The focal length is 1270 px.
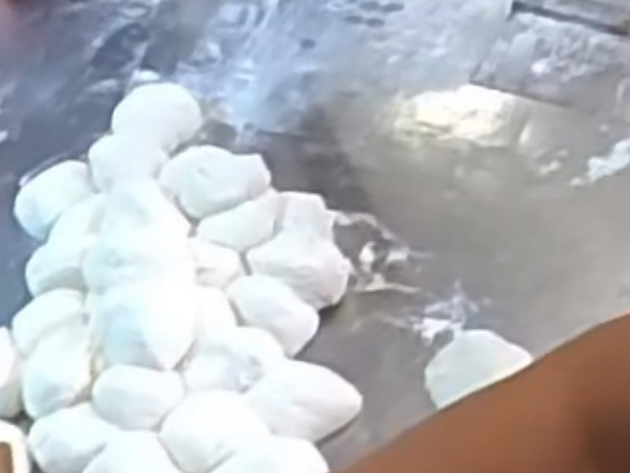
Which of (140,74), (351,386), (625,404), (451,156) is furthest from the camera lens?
(140,74)

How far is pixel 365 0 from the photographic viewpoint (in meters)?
1.04

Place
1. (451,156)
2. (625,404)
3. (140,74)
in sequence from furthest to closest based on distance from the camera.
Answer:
(140,74) → (451,156) → (625,404)

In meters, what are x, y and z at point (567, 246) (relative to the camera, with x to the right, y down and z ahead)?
(0.167, 0.007, 0.828)

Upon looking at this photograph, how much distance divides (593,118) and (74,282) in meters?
0.38

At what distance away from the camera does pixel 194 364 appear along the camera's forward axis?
762mm

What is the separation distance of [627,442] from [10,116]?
2.284 ft

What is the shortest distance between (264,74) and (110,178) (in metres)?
0.17

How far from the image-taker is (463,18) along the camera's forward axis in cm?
101.1

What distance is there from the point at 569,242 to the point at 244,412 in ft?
0.81

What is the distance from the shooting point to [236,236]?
0.82 metres

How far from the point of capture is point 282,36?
3.349 ft

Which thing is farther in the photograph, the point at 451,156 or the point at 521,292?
the point at 451,156

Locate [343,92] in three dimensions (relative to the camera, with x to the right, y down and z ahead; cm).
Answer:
(2.3, -11.1, 97.7)

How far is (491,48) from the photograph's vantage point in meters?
0.96

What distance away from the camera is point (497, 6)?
101.3 cm

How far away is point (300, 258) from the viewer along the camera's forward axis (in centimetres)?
80.9

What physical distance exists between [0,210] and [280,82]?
0.23m

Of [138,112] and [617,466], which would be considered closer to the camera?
[617,466]

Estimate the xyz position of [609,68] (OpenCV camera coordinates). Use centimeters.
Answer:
(21.8, -12.4, 92.5)

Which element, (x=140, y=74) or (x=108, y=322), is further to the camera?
(x=140, y=74)

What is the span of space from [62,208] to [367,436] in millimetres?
282

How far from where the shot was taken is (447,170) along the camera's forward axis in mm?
893
